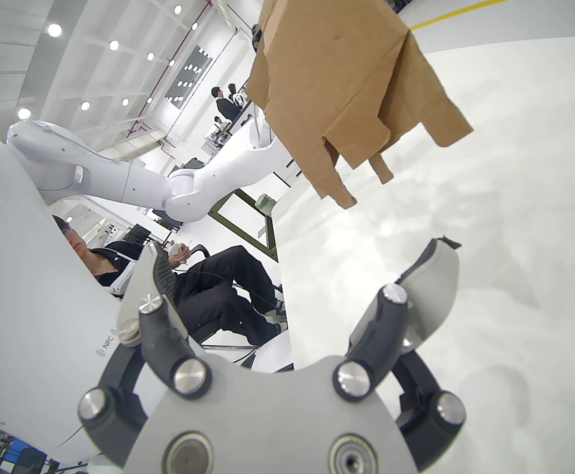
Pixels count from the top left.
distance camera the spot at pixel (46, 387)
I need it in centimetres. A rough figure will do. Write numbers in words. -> twenty-one centimetres
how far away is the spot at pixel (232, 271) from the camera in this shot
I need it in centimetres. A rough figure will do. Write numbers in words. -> one hundred six centimetres
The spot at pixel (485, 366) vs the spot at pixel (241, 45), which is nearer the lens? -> the spot at pixel (485, 366)
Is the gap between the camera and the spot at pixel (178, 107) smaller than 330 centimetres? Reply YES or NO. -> NO
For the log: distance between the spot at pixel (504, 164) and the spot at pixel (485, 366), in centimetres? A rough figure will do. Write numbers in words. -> twenty-two centimetres
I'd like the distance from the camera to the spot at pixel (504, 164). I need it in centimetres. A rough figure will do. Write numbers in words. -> twenty-four centimetres
